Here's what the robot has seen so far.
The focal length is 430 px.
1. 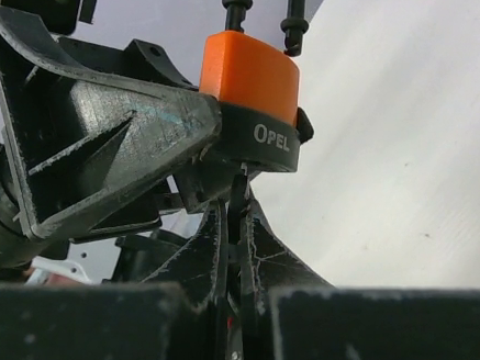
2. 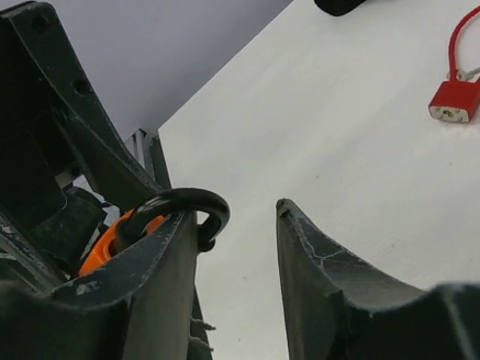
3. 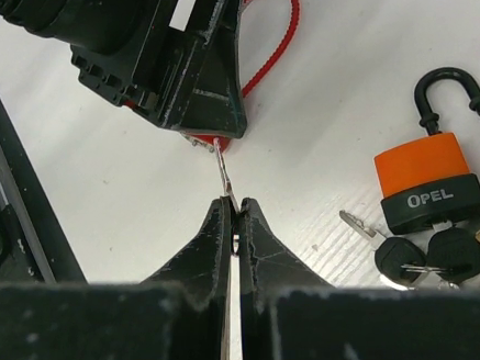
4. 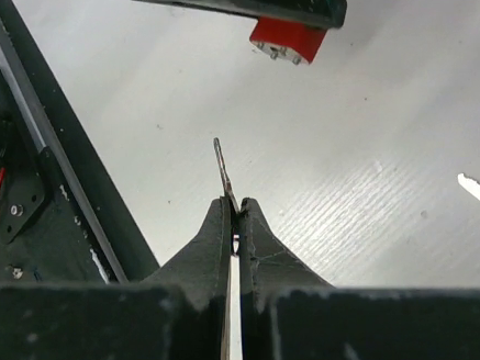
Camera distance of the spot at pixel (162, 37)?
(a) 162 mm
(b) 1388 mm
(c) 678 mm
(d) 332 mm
(d) 332 mm

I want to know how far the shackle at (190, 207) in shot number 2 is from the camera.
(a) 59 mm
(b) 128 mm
(b) 128 mm

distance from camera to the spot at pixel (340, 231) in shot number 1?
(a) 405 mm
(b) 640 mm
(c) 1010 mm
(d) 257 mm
(a) 405 mm

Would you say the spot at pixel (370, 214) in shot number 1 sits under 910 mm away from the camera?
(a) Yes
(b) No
(a) Yes

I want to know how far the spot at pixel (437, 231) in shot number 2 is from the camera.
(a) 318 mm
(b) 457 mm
(a) 318 mm

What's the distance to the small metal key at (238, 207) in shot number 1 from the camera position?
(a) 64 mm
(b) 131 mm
(b) 131 mm

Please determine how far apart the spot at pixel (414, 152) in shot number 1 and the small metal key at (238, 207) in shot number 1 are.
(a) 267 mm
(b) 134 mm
(a) 267 mm

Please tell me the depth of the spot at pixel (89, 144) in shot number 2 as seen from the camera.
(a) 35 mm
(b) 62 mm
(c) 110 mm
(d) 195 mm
(d) 195 mm

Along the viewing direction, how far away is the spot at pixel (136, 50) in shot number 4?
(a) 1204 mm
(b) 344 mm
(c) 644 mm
(b) 344 mm

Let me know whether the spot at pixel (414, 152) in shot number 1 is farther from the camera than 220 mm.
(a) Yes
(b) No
(a) Yes

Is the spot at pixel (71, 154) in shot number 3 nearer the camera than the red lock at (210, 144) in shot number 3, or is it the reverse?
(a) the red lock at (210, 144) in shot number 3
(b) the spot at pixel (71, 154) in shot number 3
(a) the red lock at (210, 144) in shot number 3

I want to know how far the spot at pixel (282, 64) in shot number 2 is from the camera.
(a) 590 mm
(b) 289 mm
(a) 590 mm

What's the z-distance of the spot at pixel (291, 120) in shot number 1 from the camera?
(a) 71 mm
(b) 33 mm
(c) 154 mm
(c) 154 mm

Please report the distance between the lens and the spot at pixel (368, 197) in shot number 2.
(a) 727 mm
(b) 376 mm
(b) 376 mm

